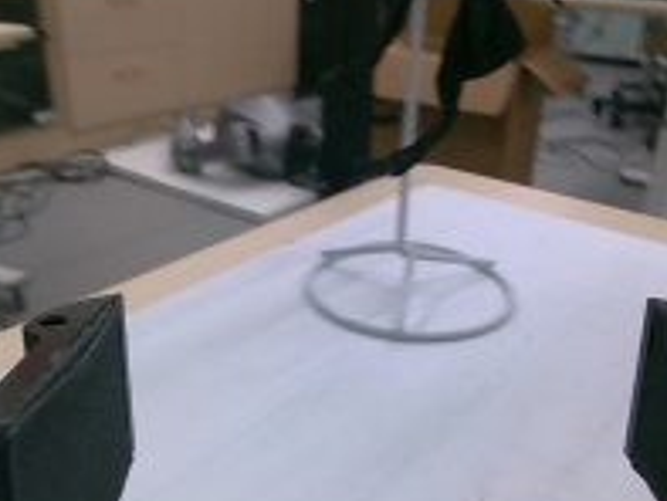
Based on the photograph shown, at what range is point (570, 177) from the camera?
290.5 cm

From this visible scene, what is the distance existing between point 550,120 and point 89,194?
2344 mm

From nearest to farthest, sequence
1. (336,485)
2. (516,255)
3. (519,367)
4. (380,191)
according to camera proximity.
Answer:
(336,485) < (519,367) < (516,255) < (380,191)

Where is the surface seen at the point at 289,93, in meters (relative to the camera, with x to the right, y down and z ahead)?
(-0.221, -0.768, 3.684)

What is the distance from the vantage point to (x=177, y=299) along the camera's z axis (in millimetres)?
469

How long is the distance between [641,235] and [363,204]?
0.806 feet

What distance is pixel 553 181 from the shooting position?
113.00 inches

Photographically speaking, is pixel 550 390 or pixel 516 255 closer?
pixel 550 390

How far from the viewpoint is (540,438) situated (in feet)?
1.155

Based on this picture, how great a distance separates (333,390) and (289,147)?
7.338 feet

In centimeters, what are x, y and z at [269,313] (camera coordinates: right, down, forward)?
(-4.1, 4.0, 45.8)

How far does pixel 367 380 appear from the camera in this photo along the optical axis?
15.39 inches

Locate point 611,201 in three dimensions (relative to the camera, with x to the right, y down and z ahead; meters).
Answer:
(0.986, -0.170, 2.669)

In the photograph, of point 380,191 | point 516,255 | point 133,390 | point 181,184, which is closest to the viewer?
point 133,390

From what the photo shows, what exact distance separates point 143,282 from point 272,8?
3.111 meters

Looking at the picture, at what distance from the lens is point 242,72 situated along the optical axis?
3410 millimetres

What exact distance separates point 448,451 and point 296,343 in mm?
121

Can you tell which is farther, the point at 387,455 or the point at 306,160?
the point at 306,160

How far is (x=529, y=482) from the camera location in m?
0.322

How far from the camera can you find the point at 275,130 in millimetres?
2509

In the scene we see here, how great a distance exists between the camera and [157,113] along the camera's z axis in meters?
3.111

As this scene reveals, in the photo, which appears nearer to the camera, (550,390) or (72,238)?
(550,390)

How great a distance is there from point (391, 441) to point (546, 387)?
10.1 cm
